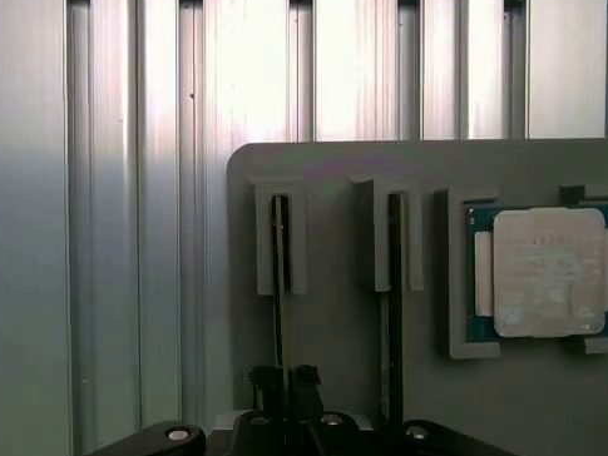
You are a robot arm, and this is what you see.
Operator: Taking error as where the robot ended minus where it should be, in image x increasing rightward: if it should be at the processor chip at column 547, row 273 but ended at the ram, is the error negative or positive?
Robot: Negative.
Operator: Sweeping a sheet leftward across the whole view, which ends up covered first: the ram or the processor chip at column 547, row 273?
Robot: The processor chip.
